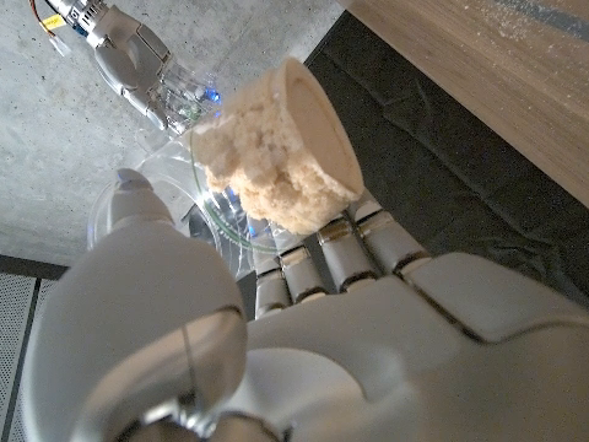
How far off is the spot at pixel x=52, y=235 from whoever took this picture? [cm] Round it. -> 106 centimetres
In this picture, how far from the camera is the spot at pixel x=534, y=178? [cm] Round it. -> 47 centimetres
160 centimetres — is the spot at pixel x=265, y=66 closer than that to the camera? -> yes
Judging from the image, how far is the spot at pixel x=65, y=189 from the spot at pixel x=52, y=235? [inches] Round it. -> 10 inches
